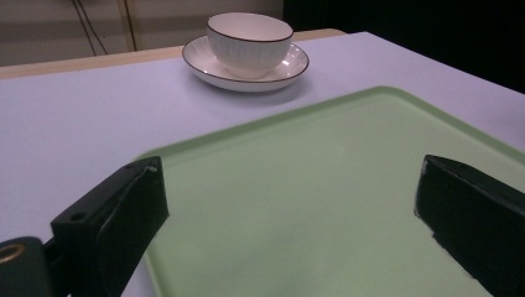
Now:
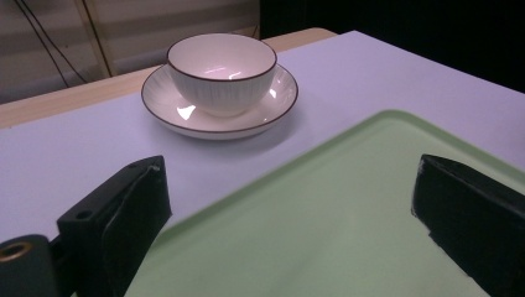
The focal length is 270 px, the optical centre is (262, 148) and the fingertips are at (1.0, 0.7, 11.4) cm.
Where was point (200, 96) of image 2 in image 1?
[230, 53]
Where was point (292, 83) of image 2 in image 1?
[304, 57]
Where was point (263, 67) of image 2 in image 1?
[281, 36]
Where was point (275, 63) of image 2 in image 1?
[291, 36]
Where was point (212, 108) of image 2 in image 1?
[238, 66]
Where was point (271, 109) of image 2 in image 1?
[285, 74]
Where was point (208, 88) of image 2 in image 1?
[238, 46]
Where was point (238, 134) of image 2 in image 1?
[257, 86]
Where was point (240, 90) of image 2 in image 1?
[262, 51]
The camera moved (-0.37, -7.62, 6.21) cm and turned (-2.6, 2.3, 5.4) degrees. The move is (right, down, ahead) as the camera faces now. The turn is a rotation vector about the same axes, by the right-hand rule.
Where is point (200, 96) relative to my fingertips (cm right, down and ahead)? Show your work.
Same point in image 1: (230, 53)
Lens distortion: small
With the camera's turn undone = (230, 53) rotated by (2.6, -2.3, -5.4) degrees = (209, 42)
Disparity in y = 42 - 96 = -54 px
Pixels from centre = 42 - 148 = -106 px
Depth = (focal length × move down - pixels from centre × move ahead) / disparity = (270 × (-7.62) - (-106) × 6.21) / (-54) = (-2057.4 - (-658.26)) / (-54) = -1399.14 / (-54) = 25.9 cm
Right of the camera = (x - centre x) × depth / focal length = (200 - 262) × 25.9 / 270 = -5.9 cm
Down from the camera = (y - centre y) × depth / focal length = (96 - 148) × 25.9 / 270 = -5.0 cm
From the fingertips = (right, down, depth) - fingertips = (-5.9, -5.0, 25.9) - (1.0, 0.7, 11.4) = (-6.9, -5.7, 14.5) cm
Between the fingers? no
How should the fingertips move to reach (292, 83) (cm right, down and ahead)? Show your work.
Same point in image 1: (304, 57)
Lens distortion: small
With the camera's turn undone = (304, 57) rotated by (2.6, -2.3, -5.4) degrees = (284, 41)
Disparity in y = 41 - 83 = -42 px
Pixels from centre = 41 - 148 = -107 px
Depth = (focal length × move down - pixels from centre × move ahead) / disparity = (270 × (-7.62) - (-107) × 6.21) / (-42) = (-2057.4 - (-664.47)) / (-42) = -1392.93 / (-42) = 33.2 cm
Right of the camera = (x - centre x) × depth / focal length = (292 - 262) × 33.2 / 270 = 3.7 cm
Down from the camera = (y - centre y) × depth / focal length = (83 - 148) × 33.2 / 270 = -8.0 cm
From the fingertips = (right, down, depth) - fingertips = (3.7, -8.0, 33.2) - (1.0, 0.7, 11.4) = (2.7, -8.7, 21.8) cm
Between the fingers? no
